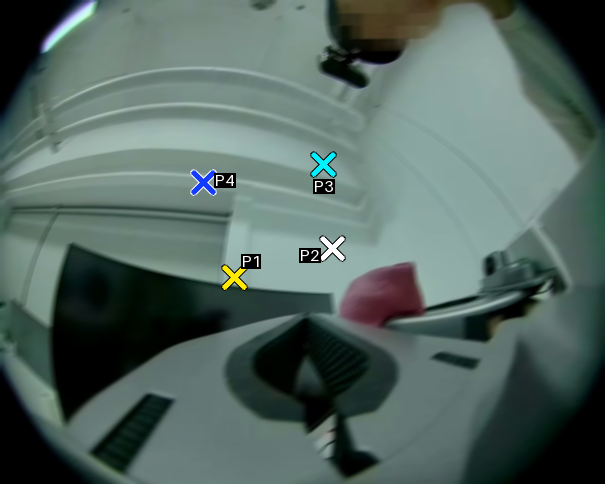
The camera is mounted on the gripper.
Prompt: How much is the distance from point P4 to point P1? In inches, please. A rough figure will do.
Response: I get 22 inches.

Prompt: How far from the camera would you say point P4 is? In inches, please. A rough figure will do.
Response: Roughly 26 inches from the viewpoint.

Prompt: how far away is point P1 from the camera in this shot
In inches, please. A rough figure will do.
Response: About 19 inches.

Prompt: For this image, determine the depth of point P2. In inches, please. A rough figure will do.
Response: 31 inches or so.

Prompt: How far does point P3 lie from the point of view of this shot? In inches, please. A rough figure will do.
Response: Around 41 inches.

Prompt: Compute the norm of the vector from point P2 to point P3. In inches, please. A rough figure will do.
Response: approx 27 inches

